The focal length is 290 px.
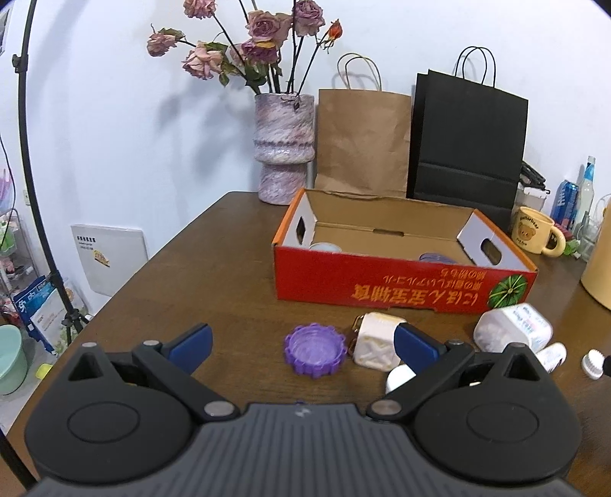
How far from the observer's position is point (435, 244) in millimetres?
480

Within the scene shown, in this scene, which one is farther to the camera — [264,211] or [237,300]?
[264,211]

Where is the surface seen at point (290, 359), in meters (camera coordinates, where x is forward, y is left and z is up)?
(0.231, 0.011, -0.089)

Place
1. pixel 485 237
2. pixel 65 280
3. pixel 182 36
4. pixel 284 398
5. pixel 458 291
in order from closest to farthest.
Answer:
pixel 284 398 → pixel 458 291 → pixel 485 237 → pixel 182 36 → pixel 65 280

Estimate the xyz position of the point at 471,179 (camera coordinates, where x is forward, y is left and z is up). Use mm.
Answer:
(516, -357, 159)

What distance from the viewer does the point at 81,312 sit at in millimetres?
1032

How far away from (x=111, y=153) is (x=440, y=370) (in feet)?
3.267

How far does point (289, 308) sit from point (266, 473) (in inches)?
10.96

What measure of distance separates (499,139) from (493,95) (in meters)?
0.099

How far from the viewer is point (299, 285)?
31.2 centimetres

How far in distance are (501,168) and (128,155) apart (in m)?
1.008

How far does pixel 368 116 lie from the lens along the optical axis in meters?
0.546

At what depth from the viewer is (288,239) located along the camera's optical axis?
1.099 feet

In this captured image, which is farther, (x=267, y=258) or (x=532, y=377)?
(x=267, y=258)

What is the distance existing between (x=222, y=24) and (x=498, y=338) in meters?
0.822

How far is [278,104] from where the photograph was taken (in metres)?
0.498

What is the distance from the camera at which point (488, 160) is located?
1.608ft

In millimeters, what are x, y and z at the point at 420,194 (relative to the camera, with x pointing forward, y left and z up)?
(553, -245, 127)

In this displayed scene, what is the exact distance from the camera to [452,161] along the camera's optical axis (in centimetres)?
51.0

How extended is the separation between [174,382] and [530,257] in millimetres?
643

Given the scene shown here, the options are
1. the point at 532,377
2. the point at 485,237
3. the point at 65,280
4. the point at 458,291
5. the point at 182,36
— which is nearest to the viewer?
the point at 532,377

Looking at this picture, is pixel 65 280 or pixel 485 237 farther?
pixel 65 280

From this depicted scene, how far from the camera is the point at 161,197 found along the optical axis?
2.547 feet
